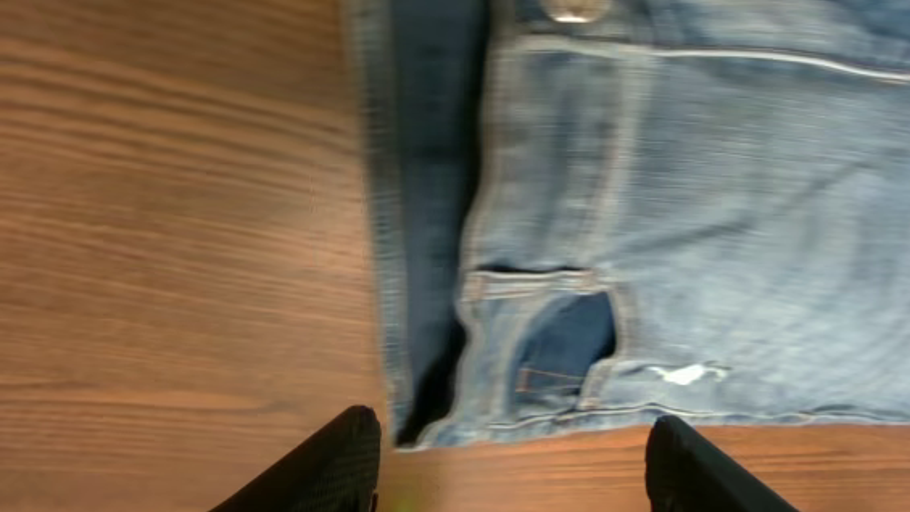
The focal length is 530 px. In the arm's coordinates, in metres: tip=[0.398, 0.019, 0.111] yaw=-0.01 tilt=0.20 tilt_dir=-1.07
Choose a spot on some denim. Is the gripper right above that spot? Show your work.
Denim: pixel (732, 255)
Where the gripper would land: (485, 151)
Offset right in the picture ~ 0.106 m
Offset up in the picture ~ -0.051 m
Picture right, in the arm's axes = (cos(yaw), sin(yaw)) = (cos(-0.01), sin(-0.01)) = (1.000, -0.010)
Picture up, in the arm's axes = (-sin(yaw), cos(yaw)) = (0.010, 1.000)
Move = offset right * picture right + offset up * picture up = 0.106 * (1.000, -0.010) + (-0.051) * (0.010, 1.000) = (0.105, -0.052) m
Target = tip + move = (0.398, 0.019) + (0.105, -0.052) = (0.503, -0.033) m
Distance to move = sqrt(0.105**2 + (-0.052)**2) = 0.117 m
Lined up (within 0.02 m)? 0.117 >= 0.02, so no
